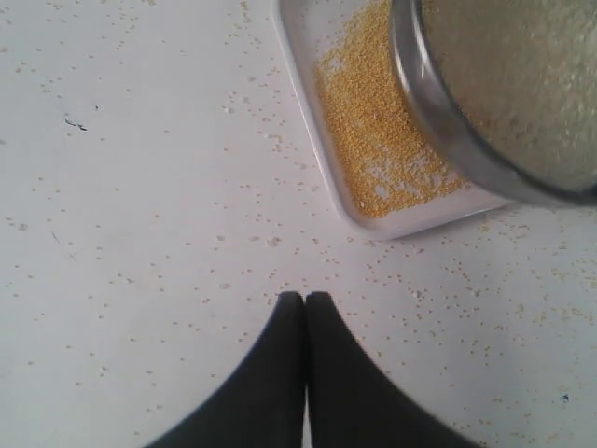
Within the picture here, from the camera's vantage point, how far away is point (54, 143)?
28.3cm

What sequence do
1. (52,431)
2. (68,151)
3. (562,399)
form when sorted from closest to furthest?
(52,431), (68,151), (562,399)

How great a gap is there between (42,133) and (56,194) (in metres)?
0.04

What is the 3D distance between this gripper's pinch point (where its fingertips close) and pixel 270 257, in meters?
0.17

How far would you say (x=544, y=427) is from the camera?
300 mm

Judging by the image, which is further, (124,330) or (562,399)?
(562,399)

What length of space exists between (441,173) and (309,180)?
0.09 m

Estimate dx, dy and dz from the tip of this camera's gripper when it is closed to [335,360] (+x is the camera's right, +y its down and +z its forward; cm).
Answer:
(0.5, -0.3, -3.6)

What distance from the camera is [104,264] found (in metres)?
0.28

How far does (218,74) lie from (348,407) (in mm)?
274

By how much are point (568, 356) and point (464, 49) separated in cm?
21.6

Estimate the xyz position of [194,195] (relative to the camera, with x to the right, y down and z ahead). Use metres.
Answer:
(-0.065, -0.005, 0.291)

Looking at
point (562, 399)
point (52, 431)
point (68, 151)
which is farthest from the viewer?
point (562, 399)

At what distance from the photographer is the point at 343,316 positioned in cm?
29.3

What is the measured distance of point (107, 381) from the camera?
0.26 m

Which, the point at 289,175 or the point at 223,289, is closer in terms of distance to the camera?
the point at 223,289

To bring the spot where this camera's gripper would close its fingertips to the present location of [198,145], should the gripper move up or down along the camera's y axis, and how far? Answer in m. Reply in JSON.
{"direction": "up", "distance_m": 0.070}

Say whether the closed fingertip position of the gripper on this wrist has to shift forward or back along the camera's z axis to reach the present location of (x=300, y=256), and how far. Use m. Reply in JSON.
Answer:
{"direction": "forward", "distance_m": 0.176}

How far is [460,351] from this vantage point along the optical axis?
30.1cm

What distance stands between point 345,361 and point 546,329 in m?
0.29

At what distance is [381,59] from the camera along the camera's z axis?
0.32 meters

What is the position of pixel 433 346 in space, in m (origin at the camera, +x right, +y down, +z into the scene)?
(0.088, 0.093, 0.299)

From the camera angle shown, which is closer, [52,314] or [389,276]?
[52,314]

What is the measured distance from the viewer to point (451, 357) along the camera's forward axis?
29.9cm

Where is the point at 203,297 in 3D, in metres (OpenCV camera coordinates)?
(-0.057, 0.057, 0.281)

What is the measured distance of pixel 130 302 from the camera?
0.895ft

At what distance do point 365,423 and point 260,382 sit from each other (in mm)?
20
